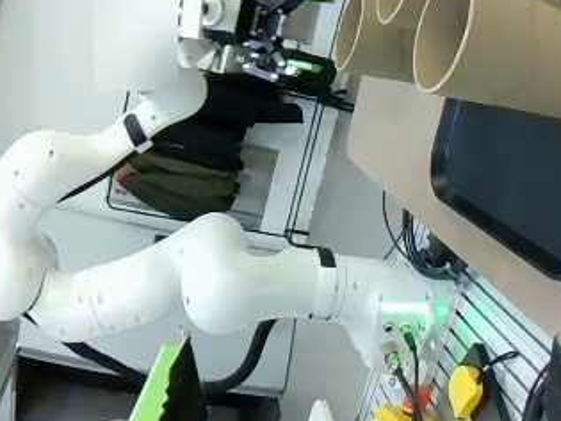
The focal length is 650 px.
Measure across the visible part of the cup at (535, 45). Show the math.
Physical size: about 7.4 cm
Edge pixels: (520, 109), (546, 2)
Apparent size = sqrt((546 - 520)^2 + (109 - 2)^2) = 110 px
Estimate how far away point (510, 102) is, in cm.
42.1
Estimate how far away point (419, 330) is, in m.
0.967
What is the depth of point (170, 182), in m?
3.857
